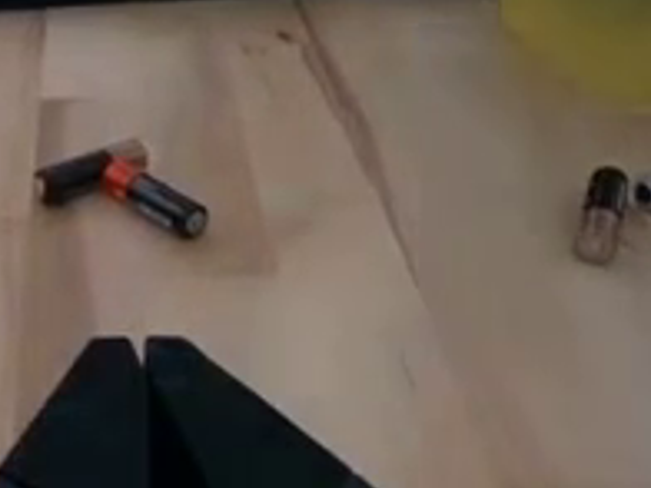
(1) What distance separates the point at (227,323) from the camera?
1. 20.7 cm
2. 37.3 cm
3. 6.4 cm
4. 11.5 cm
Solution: 2
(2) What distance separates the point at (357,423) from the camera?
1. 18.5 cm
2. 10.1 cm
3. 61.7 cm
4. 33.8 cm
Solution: 4
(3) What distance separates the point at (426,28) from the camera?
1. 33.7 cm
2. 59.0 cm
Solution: 2
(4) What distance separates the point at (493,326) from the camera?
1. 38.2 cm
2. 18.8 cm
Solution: 1
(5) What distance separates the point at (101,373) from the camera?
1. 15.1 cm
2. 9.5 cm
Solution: 2
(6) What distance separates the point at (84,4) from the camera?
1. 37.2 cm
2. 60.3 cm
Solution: 2
